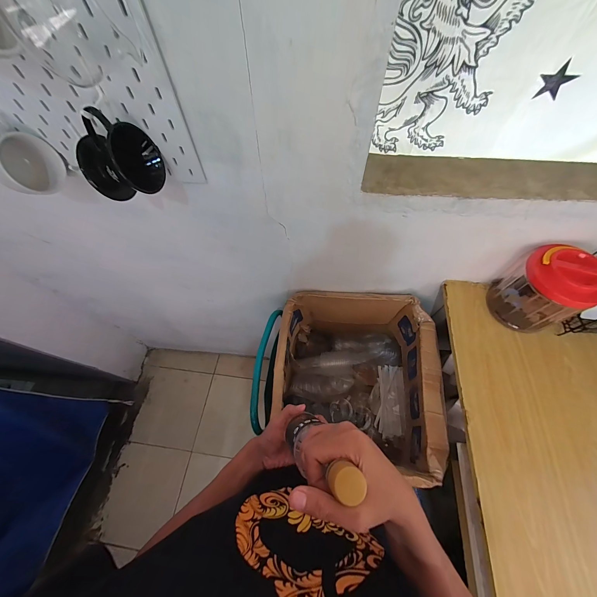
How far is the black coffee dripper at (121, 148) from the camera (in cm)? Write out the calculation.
Edges: (84, 107), (158, 192)
Physical span ≈ 17.2 cm
Span in pixels = √((158 − 84)² + (192 − 107)²) = 113 px
Focal length ≈ 260 px
Depth = focal length × physical span ÷ span in pixels = 260 × 17.2 ÷ 113 = 39.6 cm
